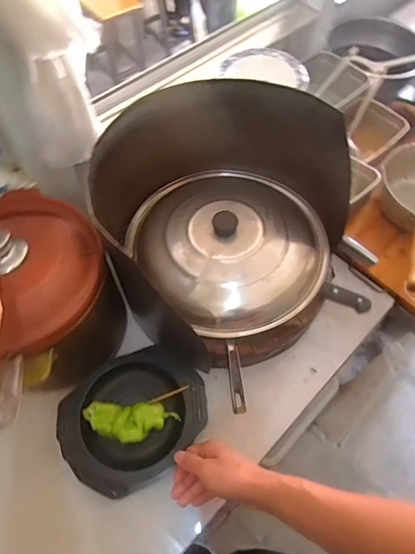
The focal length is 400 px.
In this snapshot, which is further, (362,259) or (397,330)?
(397,330)

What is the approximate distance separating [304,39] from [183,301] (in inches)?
30.20

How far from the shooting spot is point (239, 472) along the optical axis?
49.7 cm

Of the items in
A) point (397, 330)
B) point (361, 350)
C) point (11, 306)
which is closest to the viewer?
point (11, 306)

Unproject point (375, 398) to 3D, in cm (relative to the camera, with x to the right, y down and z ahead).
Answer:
(60.8, 44.2, 144.5)

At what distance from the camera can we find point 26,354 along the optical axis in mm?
463

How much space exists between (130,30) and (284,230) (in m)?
2.039

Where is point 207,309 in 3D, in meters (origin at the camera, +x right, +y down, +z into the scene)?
(0.001, 0.054, 0.663)

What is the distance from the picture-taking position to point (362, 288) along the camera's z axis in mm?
776

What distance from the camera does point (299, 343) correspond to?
702mm

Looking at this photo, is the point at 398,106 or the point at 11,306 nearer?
the point at 11,306

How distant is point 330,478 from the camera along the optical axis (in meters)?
1.351

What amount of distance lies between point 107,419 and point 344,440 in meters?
1.098

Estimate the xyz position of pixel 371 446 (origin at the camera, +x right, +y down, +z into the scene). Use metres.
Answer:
(0.579, 0.600, 1.411)

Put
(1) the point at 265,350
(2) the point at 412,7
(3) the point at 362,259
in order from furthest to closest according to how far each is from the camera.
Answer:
1. (2) the point at 412,7
2. (3) the point at 362,259
3. (1) the point at 265,350

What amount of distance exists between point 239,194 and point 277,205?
0.071 meters

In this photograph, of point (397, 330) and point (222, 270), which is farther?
point (397, 330)

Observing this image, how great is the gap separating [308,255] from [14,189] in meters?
0.487

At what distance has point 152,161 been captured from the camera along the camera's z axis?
0.830 metres

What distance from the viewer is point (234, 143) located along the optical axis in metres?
0.769

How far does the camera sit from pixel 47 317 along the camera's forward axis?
47.2 cm

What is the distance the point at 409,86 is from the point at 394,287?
0.598m

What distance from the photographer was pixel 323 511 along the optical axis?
1.475ft
